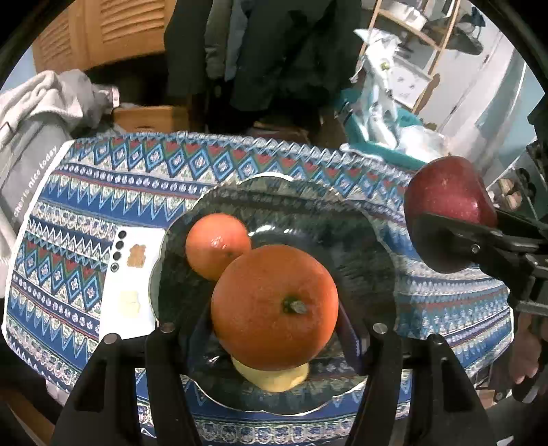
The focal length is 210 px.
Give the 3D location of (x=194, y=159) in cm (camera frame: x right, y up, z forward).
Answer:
(-11.2, 10.3, 27.3)

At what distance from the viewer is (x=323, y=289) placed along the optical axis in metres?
0.085

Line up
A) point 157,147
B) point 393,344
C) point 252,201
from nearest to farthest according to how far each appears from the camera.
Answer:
point 393,344, point 252,201, point 157,147

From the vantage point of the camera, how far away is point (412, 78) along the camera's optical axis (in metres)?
0.455

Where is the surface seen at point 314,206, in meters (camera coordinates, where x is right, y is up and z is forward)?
(0.048, 0.029, 0.239)

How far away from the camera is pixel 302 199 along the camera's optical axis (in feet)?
0.790

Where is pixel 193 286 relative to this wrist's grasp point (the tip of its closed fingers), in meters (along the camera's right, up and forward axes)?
(-0.087, -0.025, 0.083)

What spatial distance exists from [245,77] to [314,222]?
353 millimetres

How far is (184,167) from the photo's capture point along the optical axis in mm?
269

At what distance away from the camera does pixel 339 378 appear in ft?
0.597

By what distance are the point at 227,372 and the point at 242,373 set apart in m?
0.054

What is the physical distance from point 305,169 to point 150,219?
0.756 feet

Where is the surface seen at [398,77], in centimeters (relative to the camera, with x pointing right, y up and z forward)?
(42.8, 52.6, 47.4)

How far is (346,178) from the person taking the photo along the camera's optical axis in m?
0.302

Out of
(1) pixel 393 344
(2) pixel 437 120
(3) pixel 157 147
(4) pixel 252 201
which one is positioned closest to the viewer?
(1) pixel 393 344

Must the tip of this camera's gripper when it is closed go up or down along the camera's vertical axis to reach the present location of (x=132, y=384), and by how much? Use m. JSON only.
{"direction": "down", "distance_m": 0.024}

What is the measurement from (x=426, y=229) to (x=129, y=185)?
33.0 cm

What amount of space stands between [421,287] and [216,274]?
0.290m

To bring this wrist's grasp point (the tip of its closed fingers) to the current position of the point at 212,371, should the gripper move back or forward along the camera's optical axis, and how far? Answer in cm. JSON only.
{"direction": "forward", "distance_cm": 3.5}

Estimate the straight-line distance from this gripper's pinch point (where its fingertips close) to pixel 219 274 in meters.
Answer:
0.078

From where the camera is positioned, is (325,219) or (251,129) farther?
(251,129)

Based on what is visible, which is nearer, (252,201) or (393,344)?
(393,344)

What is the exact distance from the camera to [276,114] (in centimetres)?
70.8

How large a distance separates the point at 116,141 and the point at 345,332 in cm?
38.7

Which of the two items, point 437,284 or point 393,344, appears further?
point 437,284

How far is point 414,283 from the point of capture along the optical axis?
24.9 cm

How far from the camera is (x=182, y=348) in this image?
2.54 inches
